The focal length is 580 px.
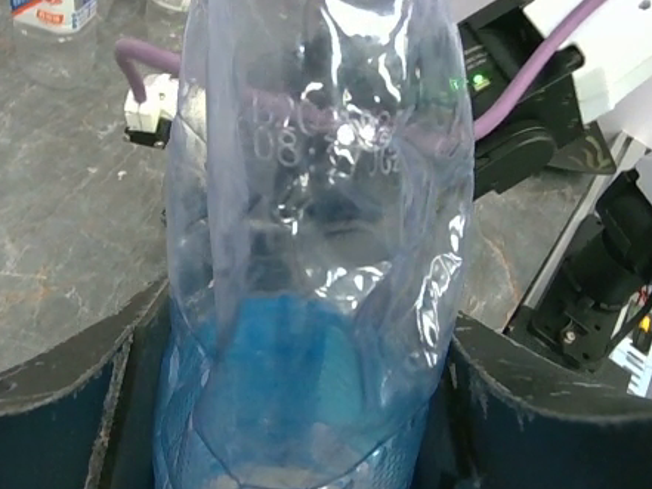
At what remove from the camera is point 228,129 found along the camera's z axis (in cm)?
7.7

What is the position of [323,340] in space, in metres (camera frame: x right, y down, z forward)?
(-0.001, 0.013, 0.083)

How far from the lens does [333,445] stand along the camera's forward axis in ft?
0.29

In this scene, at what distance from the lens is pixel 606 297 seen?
0.56 meters

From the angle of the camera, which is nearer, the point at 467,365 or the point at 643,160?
the point at 467,365

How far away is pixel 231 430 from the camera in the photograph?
86mm

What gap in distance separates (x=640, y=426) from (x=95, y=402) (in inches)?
2.24

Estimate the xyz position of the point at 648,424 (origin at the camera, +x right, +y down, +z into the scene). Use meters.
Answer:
(0.022, 0.012, 0.042)

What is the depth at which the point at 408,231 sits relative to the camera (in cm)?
8.4

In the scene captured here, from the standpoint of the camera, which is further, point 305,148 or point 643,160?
point 643,160

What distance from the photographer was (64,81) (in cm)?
55.1

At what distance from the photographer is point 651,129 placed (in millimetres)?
781

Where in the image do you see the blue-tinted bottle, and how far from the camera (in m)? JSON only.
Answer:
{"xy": [320, 219], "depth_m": 0.079}

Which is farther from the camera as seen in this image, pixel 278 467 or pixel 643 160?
pixel 643 160

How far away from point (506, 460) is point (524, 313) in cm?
52.7

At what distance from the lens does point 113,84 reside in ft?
1.89

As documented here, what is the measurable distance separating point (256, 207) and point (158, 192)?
46.1 cm

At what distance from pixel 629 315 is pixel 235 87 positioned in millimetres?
605
